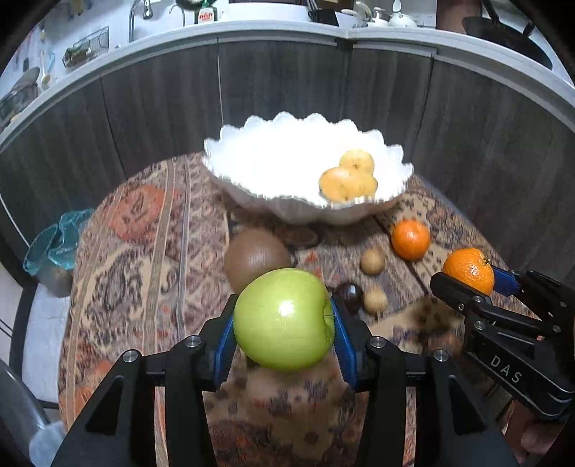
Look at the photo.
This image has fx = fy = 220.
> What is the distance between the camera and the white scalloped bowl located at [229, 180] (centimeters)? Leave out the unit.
19.7
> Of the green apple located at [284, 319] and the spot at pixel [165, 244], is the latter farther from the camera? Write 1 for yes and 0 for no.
1
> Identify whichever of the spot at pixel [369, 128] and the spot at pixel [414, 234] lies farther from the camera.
spot at pixel [369, 128]
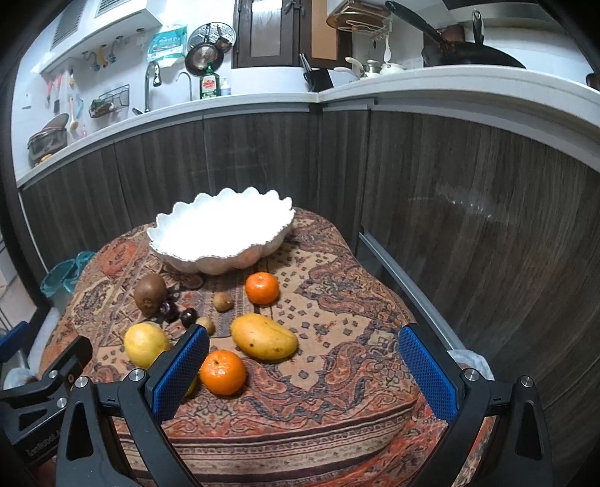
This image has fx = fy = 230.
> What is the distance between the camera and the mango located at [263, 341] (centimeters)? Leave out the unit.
22.5
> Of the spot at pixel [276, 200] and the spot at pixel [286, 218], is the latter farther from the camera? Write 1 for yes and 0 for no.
0
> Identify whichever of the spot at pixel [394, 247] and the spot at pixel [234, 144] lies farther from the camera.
spot at pixel [234, 144]
